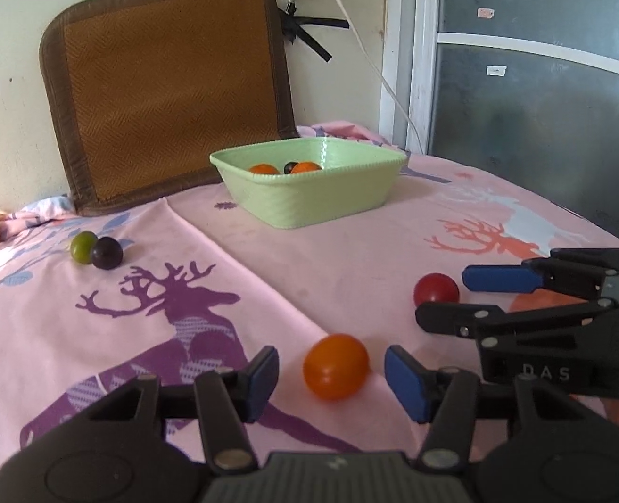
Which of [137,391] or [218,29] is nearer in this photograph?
[137,391]

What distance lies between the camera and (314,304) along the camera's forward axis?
21.8 cm

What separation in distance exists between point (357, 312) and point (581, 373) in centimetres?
13.7

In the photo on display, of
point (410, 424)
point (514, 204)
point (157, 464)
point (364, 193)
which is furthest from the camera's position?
point (514, 204)

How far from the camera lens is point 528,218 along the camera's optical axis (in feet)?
1.163

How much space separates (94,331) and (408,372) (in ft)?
0.629

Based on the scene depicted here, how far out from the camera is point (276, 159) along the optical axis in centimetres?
43.4

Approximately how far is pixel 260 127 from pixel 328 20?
0.860 feet

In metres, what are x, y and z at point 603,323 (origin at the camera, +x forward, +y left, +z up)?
(0.107, -0.122, -0.028)

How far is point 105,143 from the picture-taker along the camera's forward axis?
0.434 meters

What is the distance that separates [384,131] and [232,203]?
1.652 ft

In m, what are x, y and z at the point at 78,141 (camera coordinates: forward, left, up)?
(0.409, 0.335, 0.162)

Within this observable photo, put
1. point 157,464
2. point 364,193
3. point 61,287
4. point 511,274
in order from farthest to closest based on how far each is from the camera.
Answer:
point 364,193 → point 61,287 → point 511,274 → point 157,464

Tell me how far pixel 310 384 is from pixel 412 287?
0.116 meters

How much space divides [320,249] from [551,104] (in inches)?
19.77

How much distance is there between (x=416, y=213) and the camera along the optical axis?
35.0 cm

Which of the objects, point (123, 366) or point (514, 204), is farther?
point (514, 204)

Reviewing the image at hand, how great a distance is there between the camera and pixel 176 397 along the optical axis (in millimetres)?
88

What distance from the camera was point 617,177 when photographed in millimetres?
395

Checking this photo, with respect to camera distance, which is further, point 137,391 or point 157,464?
point 137,391

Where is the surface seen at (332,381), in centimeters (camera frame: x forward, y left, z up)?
(14.4, -0.9, -5.6)

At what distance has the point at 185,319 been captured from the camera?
20.5 cm

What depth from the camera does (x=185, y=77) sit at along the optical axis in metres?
0.464
